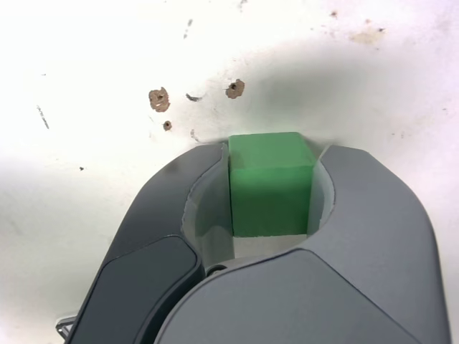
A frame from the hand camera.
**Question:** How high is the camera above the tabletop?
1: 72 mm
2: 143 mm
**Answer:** 2

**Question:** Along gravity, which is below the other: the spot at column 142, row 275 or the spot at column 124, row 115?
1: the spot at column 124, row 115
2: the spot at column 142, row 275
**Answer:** 1

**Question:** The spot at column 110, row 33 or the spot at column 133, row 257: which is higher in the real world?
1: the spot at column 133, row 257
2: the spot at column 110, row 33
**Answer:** 1

